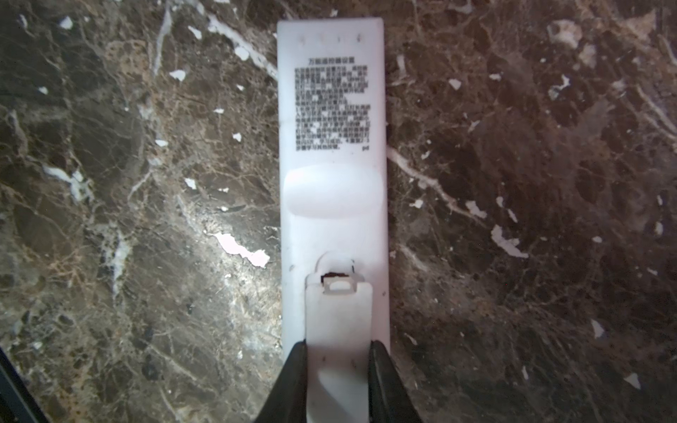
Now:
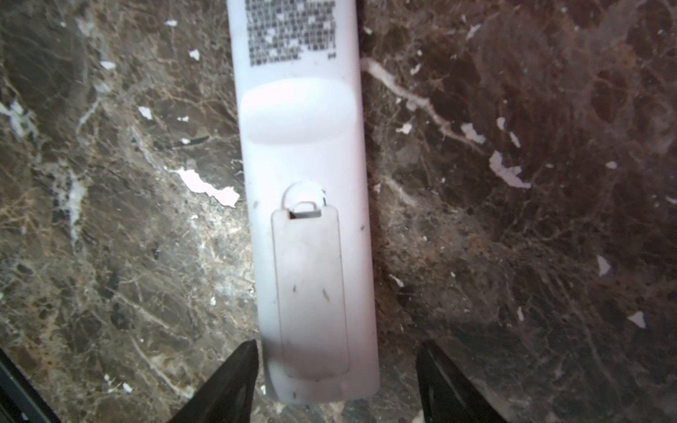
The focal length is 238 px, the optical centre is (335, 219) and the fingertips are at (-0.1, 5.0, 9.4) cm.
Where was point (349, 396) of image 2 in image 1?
out of view
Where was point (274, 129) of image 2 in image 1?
[313, 204]
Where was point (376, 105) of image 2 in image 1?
[392, 184]
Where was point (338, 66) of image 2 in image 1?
[371, 157]
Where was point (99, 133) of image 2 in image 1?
[148, 199]
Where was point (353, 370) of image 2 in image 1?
out of view
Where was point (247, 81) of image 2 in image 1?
[292, 162]
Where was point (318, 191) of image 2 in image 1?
[348, 260]
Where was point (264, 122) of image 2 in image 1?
[305, 198]
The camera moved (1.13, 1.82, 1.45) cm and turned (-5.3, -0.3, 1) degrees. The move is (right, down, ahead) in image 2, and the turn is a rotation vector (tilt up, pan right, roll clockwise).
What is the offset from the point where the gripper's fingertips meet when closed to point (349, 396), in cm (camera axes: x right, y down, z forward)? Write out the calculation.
Same point in image 1: out of view, so can't triangulate
Depth by eye ≈ 9.2 cm
Right of the camera ≈ 0.5 cm
Down from the camera ≈ 6.4 cm
Offset = (right, down, depth) - fingertips = (0.5, 6.4, 9.2) - (-0.1, 5.0, 9.4) = (0.6, 1.4, -0.2) cm
Between the fingers? maybe
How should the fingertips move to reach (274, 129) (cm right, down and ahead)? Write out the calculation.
Same point in image 1: (313, 204)
Lens distortion: small
Without the rotation = (313, 204) rotated by (5.3, 0.3, -1) degrees = (314, 182)
Parallax in y = 182 - 129 = 53 px
Pixels from centre = 182 - 219 = -37 px
Depth = (focal length * move down - pixels from centre * move ahead) / parallax = (238 * 1.82 - (-37) * 1.45) / 53 = (433.16 - (-53.65)) / 53 = 486.81 / 53 = 9.2 cm
Right of the camera ≈ -2.4 cm
Down from the camera ≈ -3.3 cm
Offset = (right, down, depth) - fingertips = (-2.4, -3.3, 9.2) - (-0.1, 5.0, 9.4) = (-2.3, -8.3, -0.2) cm
Between the fingers? no
